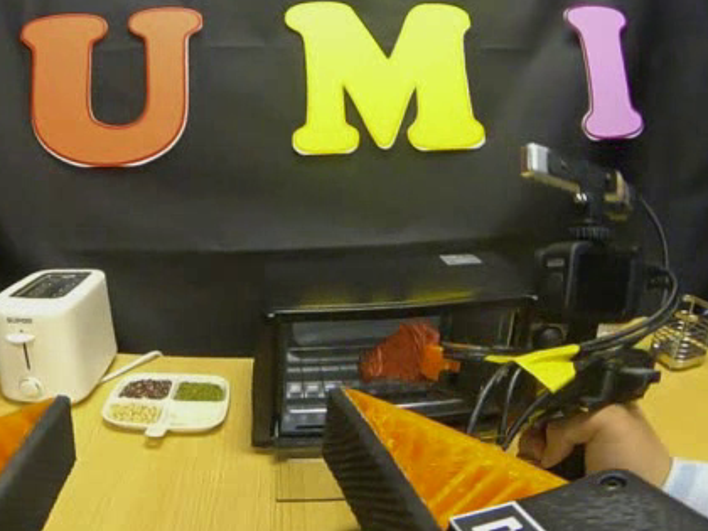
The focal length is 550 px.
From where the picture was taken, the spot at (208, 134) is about 80.6 cm away.
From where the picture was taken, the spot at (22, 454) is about 10.1 cm away.
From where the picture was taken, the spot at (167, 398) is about 63.0 cm away.
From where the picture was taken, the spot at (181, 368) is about 76.0 cm away.
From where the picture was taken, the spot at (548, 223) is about 95.3 cm away.
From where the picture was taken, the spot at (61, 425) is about 12.8 cm away.
